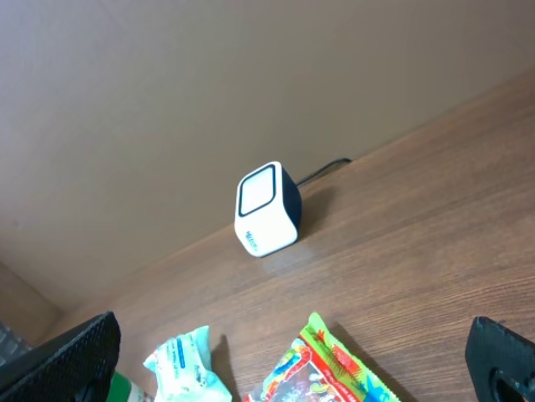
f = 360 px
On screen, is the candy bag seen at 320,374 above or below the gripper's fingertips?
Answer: Below.
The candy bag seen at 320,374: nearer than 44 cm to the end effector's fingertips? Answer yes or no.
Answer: Yes.
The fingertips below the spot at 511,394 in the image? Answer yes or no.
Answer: No.
